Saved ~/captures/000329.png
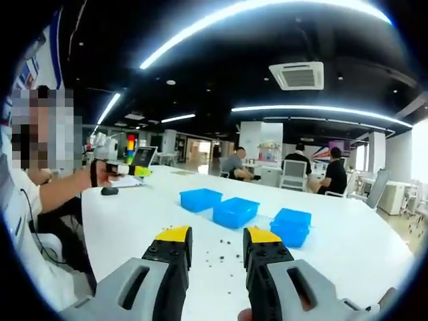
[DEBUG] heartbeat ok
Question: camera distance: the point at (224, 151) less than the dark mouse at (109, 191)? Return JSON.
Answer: {"value": false}

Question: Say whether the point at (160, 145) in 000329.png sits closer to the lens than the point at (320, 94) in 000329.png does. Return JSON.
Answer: {"value": false}

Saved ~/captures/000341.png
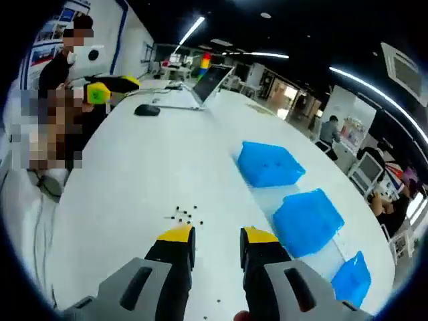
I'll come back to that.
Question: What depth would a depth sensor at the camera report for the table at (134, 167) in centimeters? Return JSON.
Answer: {"value_cm": 26}

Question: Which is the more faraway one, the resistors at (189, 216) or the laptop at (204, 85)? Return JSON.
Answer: {"value": "laptop"}

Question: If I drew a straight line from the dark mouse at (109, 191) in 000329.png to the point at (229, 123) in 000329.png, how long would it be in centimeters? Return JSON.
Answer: {"value_cm": 472}

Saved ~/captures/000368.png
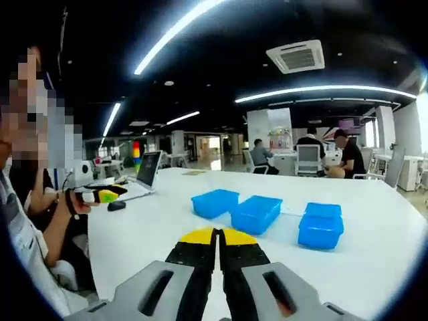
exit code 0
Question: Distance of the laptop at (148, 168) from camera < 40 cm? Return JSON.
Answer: {"value": false}

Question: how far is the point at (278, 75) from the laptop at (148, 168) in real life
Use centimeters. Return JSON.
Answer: {"value_cm": 321}

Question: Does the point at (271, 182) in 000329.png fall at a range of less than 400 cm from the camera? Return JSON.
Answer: {"value": true}

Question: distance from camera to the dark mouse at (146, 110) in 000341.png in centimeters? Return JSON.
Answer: {"value_cm": 45}

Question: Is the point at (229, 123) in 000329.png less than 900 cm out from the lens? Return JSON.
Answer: {"value": true}

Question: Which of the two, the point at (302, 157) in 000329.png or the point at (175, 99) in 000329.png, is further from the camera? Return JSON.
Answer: {"value": "point at (175, 99) in 000329.png"}

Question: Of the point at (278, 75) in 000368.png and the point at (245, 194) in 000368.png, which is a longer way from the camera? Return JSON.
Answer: {"value": "point at (278, 75) in 000368.png"}

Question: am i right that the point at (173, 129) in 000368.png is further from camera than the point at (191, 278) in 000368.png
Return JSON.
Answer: {"value": true}

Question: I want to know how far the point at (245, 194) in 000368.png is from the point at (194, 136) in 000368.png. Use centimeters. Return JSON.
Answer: {"value_cm": 444}

